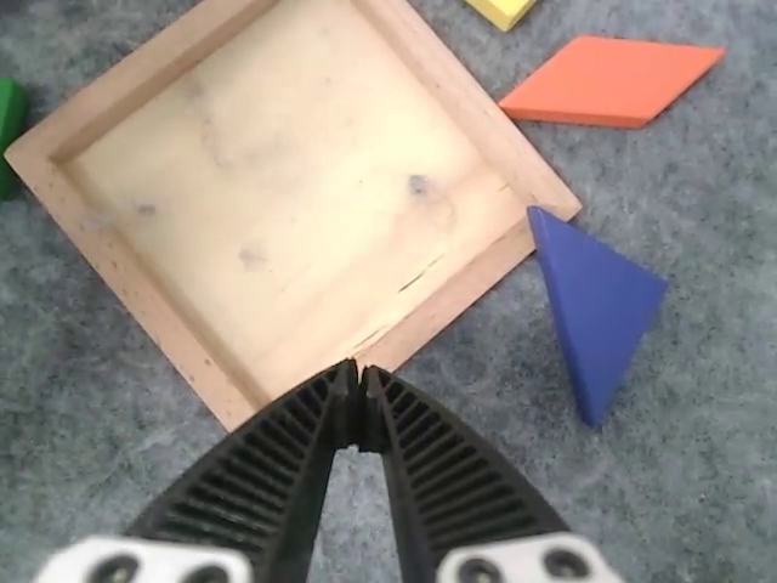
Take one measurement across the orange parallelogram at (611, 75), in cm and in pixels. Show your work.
Actual size ≈ 2.8 cm
Edge pixels: (607, 127), (614, 37)
Size in pixels = √((614 − 607)² + (127 − 37)²) = 90 px
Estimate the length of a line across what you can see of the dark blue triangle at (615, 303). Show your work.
Actual size ≈ 3.4 cm
Edge pixels: (554, 319), (666, 290)
Size in pixels = √((666 − 554)² + (319 − 290)²) = 116 px
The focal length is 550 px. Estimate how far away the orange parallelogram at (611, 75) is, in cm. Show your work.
Distance = focal length × actual size ÷ size in pixels = 550 × 2.8 ÷ 90 = 17.1 cm
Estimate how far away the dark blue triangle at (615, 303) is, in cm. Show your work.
Distance = focal length × actual size ÷ size in pixels = 550 × 3.4 ÷ 116 = 16.1 cm
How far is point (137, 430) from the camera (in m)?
0.168
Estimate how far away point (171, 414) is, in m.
0.168
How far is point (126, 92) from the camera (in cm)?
17.0
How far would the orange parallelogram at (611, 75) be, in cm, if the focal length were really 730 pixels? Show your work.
Distance = focal length × actual size ÷ size in pixels = 730 × 2.8 ÷ 90 = 22.7 cm
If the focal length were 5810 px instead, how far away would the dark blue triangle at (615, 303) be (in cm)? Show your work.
Distance = focal length × actual size ÷ size in pixels = 5810 × 3.4 ÷ 116 = 170.3 cm
